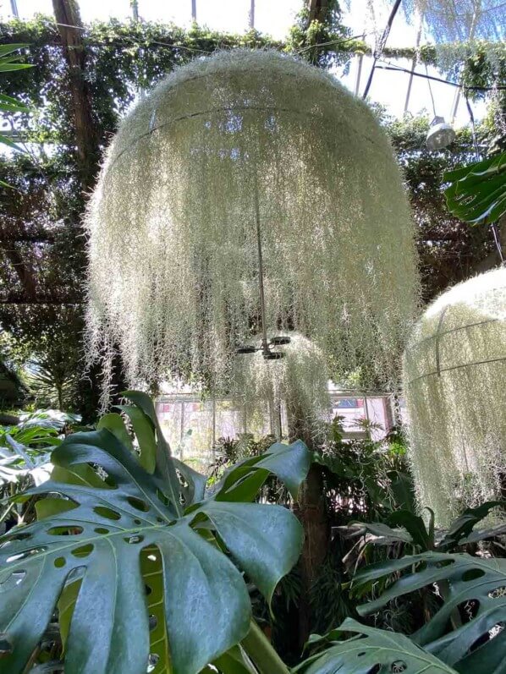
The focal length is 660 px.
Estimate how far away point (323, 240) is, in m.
2.872
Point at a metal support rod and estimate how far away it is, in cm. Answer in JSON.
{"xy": [261, 271], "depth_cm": 292.7}
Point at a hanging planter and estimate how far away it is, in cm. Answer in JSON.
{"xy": [241, 195], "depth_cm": 282.4}
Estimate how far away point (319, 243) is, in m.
2.894
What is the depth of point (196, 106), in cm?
284.0
